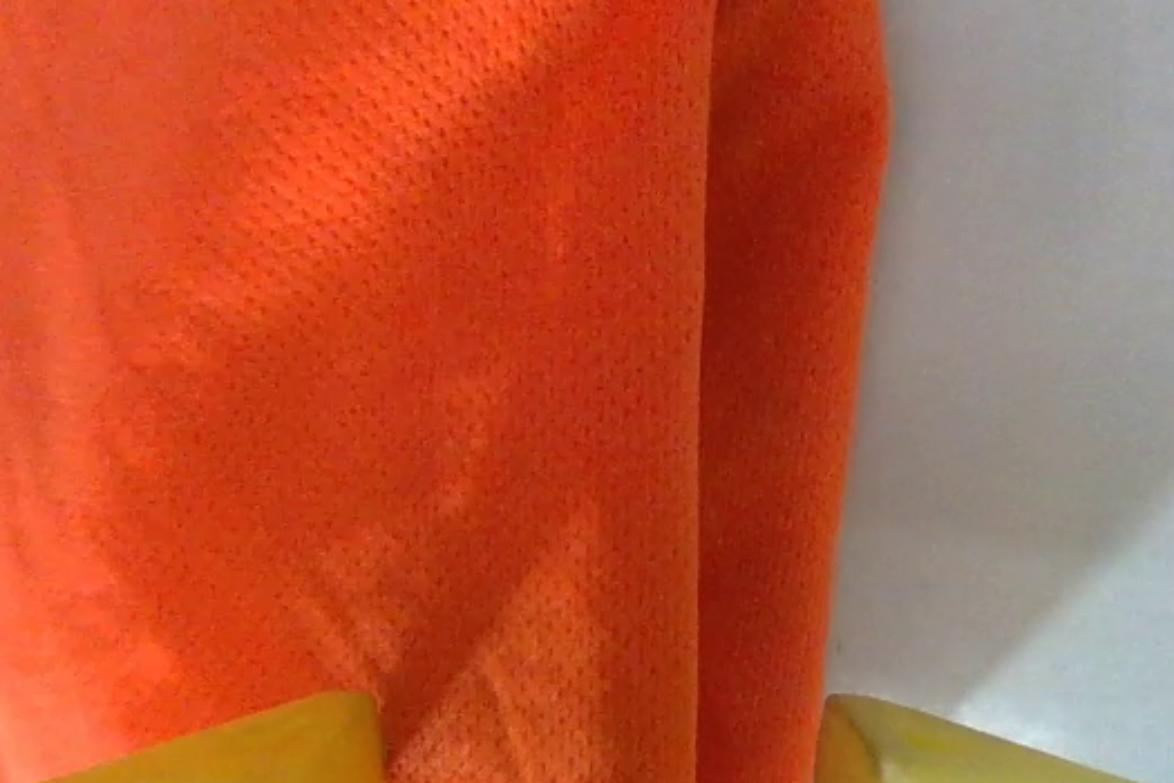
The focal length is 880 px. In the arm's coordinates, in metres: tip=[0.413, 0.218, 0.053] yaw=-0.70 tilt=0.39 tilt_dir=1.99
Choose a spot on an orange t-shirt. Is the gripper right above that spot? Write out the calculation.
Orange t-shirt: pixel (372, 256)
Spot straight below the gripper: (601, 737)
Error right in the picture ≈ -0.031 m
Error up in the picture ≈ 0.048 m
Picture right, in the arm's axes = (cos(yaw), sin(yaw)) = (cos(-0.70), sin(-0.70)) = (0.765, -0.644)
Picture up, in the arm's axes = (-sin(yaw), cos(yaw)) = (0.644, 0.765)
Move = error right × picture right + error up × picture up = -0.031 × (0.765, -0.644) + 0.048 × (0.644, 0.765) = (0.007, 0.057) m
Target = tip + move = (0.413, 0.218) + (0.007, 0.057) = (0.420, 0.275) m
Distance to move = √(0.007² + 0.057²) = 0.057 m
Lined up (within 0.02 m)? 0.057 ≥ 0.02, so no
